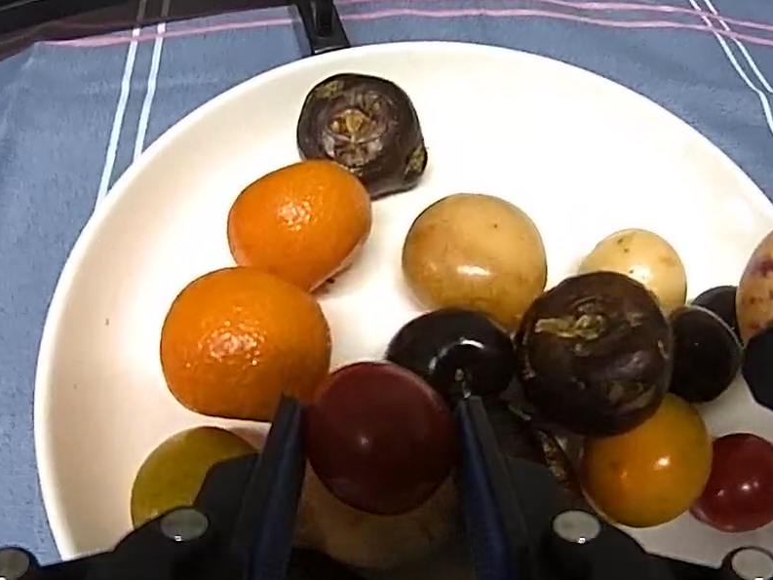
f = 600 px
Q1. Were the orange-yellow fruit at [244, 338] and the red cherry tomato at [748, 483] swapped, would the camera then see the orange-yellow fruit at [244, 338] to the left or right of the red cherry tomato at [748, 483]?
A1. right

Q2. With y measured upward from the image's bottom edge, which of the pale tan round fruit at [639, 254] or the red cherry tomato at [748, 483] comes first when sorting by y ascending?
A2. the red cherry tomato

Q3. A horizontal scan of the image sees the pale tan round fruit at [639, 254] before the orange-yellow fruit at [244, 338]. At which edge, left or right, does the scan finish?
A3. left

Q4. If the image centre were the origin and the x-axis pointed left, would the round white ceramic plate at [548, 135]'s x value be positive or negative?
A4. negative

Q5. If the red cherry tomato at [748, 483] gets towed away from the middle of the image, which side goes first, right or left?
A5. right

Q6. If you crop this photo from the top edge downward, is the orange-yellow fruit at [244, 338] the last of the two to be cut away, compared with the red cherry tomato at [748, 483]?
A6. no

